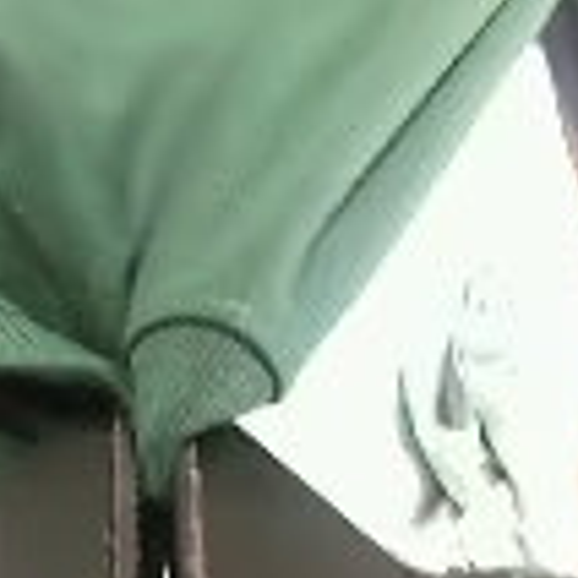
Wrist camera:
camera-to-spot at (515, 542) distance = 85.9 centimeters
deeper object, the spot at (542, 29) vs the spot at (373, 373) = the spot at (542, 29)
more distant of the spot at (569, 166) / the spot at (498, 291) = the spot at (569, 166)
